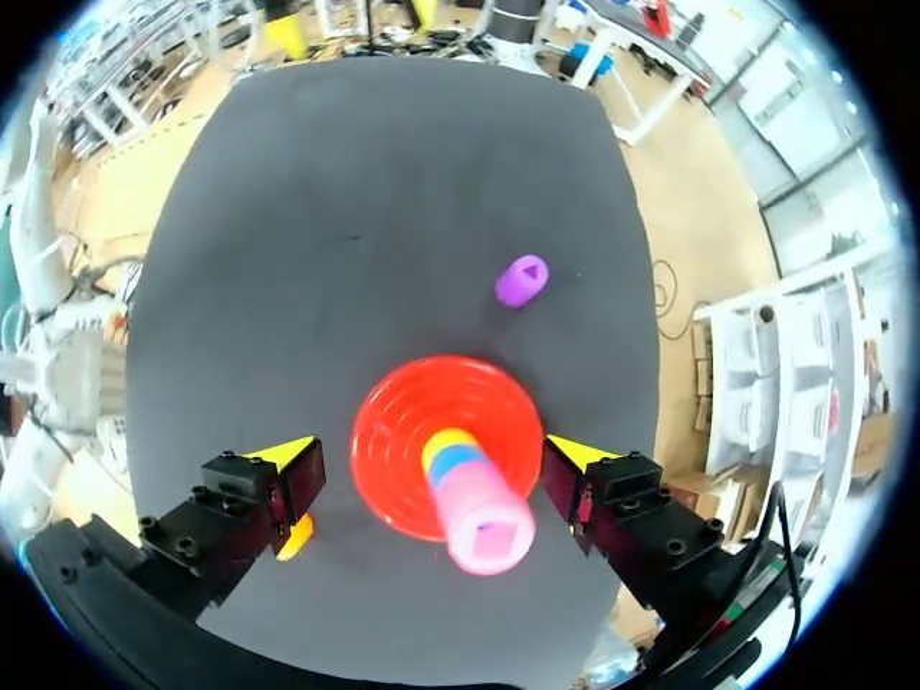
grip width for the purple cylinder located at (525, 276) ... 3.2 cm
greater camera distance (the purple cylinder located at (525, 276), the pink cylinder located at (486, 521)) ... The purple cylinder
